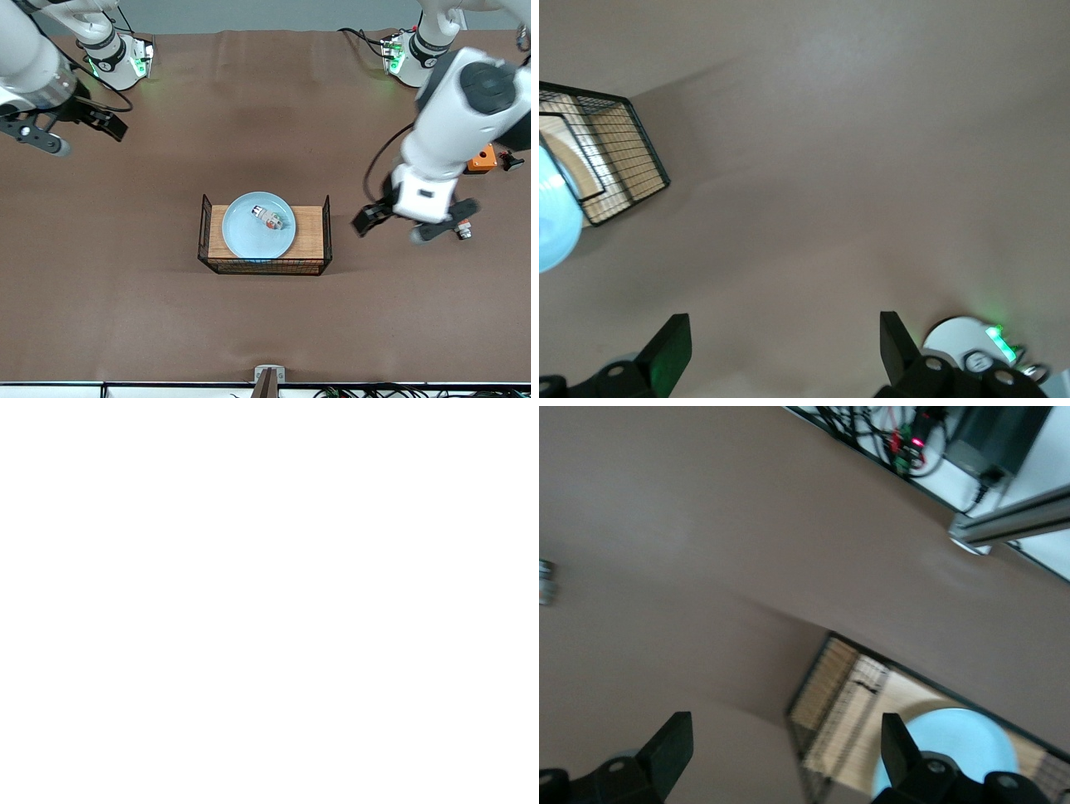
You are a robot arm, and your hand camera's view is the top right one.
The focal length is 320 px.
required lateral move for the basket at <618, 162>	left
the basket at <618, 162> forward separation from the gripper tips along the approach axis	29.6cm
